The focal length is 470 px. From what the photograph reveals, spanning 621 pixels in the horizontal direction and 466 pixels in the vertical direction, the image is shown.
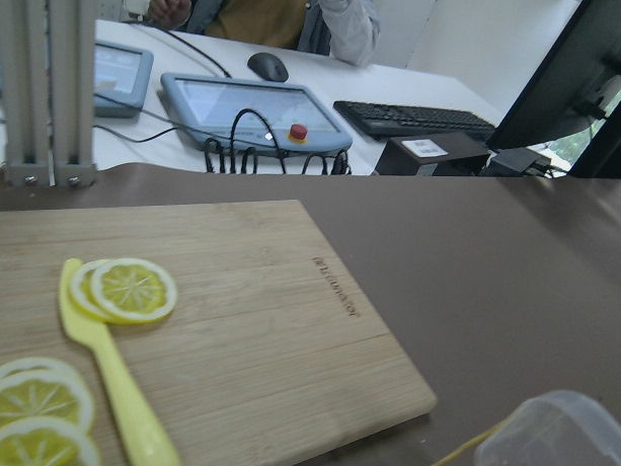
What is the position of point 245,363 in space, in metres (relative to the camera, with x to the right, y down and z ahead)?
(-0.045, 0.091, 0.329)

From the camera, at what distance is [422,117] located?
1083 mm

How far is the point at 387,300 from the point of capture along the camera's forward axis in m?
0.449

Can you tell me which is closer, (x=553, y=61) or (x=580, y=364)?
(x=580, y=364)

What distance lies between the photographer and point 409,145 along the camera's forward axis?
2.744 ft

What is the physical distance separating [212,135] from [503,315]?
0.483 metres

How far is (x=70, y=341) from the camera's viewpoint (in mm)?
298

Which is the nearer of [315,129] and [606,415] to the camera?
[606,415]

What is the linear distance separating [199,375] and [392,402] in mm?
140

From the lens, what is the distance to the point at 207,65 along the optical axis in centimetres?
100.1

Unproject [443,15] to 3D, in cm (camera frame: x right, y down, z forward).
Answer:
(55.2, -90.5, 196.2)

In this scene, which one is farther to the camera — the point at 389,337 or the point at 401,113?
the point at 401,113

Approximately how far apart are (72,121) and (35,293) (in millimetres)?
155

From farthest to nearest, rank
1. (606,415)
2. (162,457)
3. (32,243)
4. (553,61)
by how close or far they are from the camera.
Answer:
(553,61)
(32,243)
(162,457)
(606,415)

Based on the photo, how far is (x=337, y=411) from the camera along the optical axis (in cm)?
32.3

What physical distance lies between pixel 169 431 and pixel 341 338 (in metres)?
0.148

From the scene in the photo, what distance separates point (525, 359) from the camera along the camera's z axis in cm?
45.0

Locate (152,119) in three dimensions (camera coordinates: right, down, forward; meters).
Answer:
(-0.256, -0.184, 0.761)

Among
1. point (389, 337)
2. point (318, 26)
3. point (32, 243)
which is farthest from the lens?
point (318, 26)

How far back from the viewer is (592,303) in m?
0.566

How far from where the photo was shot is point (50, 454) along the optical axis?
0.780ft

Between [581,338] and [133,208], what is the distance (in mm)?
474

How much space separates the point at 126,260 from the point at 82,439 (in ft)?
0.452
